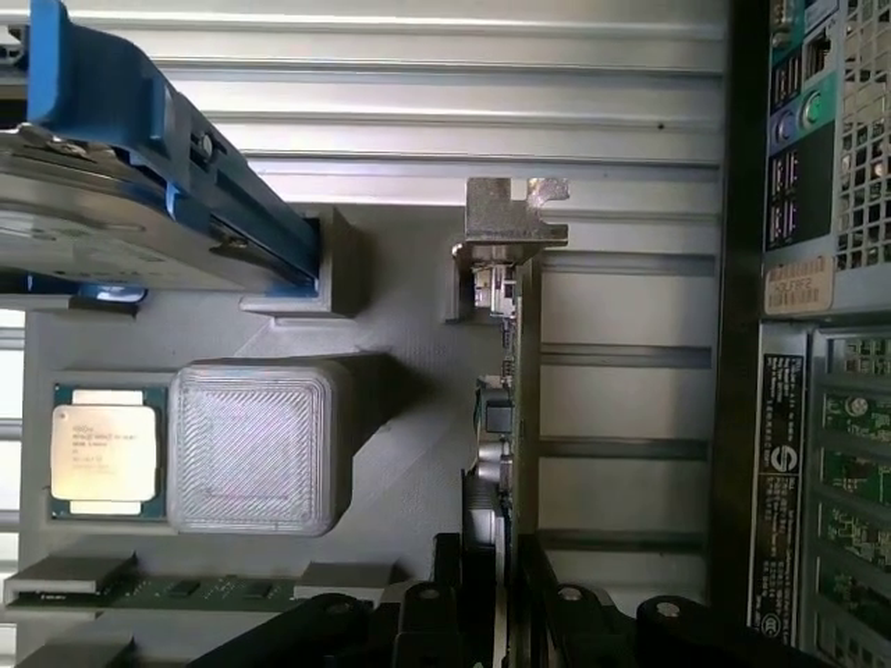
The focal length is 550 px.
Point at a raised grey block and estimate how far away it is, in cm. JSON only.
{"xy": [258, 446], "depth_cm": 8.5}
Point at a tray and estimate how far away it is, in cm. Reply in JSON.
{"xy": [405, 362], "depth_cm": 22.6}
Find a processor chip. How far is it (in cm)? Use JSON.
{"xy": [105, 451], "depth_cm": 21.1}
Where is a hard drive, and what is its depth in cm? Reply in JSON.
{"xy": [127, 209], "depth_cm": 10.2}
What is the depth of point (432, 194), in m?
0.233
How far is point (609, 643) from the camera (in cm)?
8.2
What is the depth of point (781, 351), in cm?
21.0
